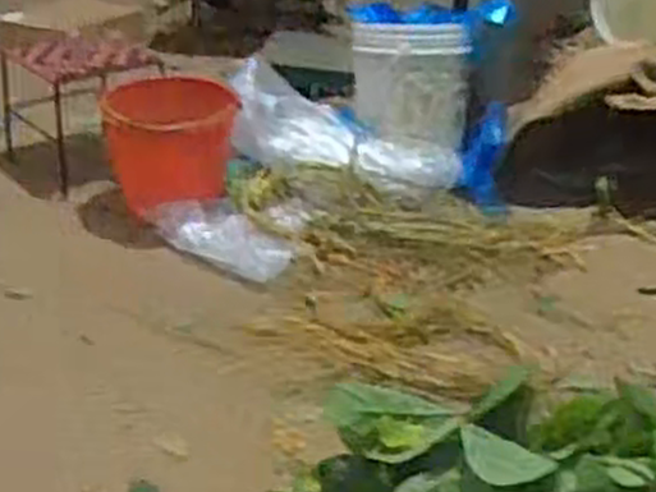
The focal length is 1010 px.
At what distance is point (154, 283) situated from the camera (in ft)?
5.118

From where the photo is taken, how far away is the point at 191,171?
171.1cm

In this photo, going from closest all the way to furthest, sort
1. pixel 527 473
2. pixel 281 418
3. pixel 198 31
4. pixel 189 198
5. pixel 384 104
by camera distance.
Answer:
1. pixel 527 473
2. pixel 281 418
3. pixel 189 198
4. pixel 384 104
5. pixel 198 31

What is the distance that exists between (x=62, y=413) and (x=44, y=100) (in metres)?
0.745

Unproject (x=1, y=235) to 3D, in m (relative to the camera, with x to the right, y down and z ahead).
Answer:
(-0.531, -0.017, 1.620)

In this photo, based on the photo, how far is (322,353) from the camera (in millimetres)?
1422

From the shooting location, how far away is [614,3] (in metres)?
1.980

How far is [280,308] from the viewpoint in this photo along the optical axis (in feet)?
4.978

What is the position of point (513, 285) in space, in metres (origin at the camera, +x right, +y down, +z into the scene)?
(0.288, 0.061, 1.596)

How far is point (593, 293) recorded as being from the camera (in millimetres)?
1604

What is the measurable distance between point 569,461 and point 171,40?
2.212 meters

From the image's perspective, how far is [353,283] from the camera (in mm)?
1587

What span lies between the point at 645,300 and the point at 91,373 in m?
0.846

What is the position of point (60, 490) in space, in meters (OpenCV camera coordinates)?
(-0.309, 0.283, 1.161)

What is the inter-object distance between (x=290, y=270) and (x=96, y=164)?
450 millimetres

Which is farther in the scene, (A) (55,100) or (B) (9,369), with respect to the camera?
(A) (55,100)

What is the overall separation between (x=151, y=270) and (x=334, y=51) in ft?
2.758

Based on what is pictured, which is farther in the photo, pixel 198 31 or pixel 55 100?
pixel 198 31

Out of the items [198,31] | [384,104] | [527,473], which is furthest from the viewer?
[198,31]

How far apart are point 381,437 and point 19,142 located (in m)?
1.348

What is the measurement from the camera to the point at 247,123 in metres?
1.884

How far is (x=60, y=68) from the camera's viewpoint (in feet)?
5.986

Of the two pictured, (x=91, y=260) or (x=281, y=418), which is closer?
(x=281, y=418)
